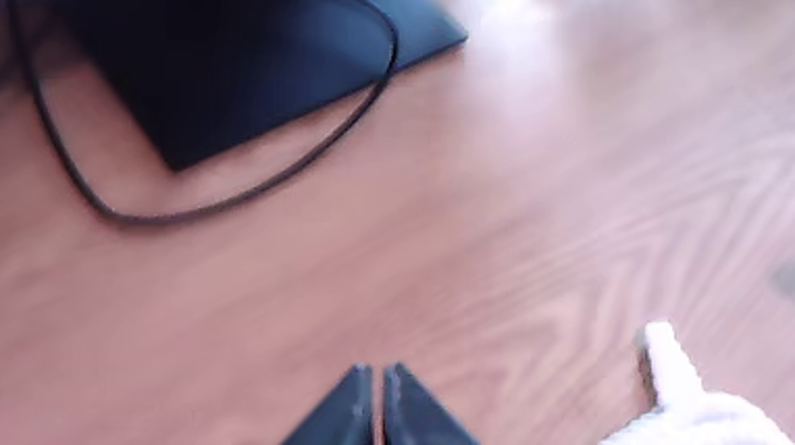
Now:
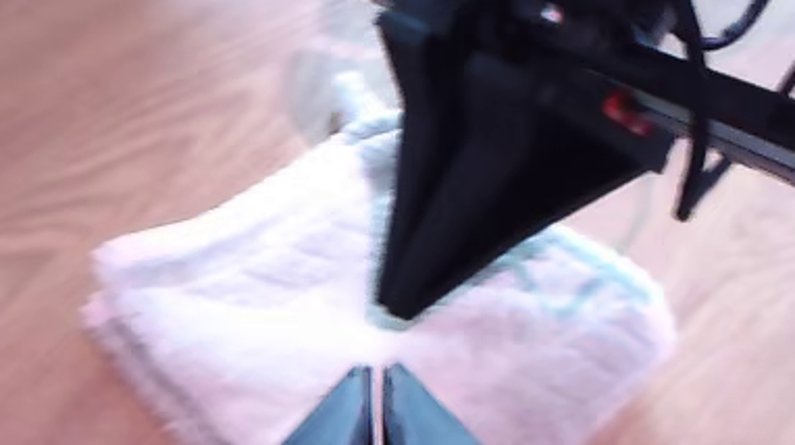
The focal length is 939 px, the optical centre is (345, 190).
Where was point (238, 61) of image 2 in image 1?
[542, 285]
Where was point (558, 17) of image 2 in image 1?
out of view
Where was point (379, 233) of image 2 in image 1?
out of view
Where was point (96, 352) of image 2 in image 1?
out of view
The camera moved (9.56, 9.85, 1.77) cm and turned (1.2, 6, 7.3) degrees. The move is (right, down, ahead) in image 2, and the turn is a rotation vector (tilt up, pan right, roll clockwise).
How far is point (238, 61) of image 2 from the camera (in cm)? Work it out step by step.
Match in image 1: (542, 285)
Lens distortion: small
With the camera's turn undone = (542, 285) rotated by (-1.2, -6, -7.3) degrees = (453, 284)
Shift in y = 284 - 61 = 223 px
Pixels from centre = 284 - 190 = 94 px
Depth = (focal length * move down - pixels from centre * move ahead) / shift = (939 * 9.85 - 94 * 1.77) / 223 = (9249.15 - 166.38) / 223 = 9082.77 / 223 = 40.7 cm
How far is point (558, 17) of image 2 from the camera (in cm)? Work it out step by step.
Match in image 1: out of view, so can't triangulate
Depth by eye ≈ 23.5 cm
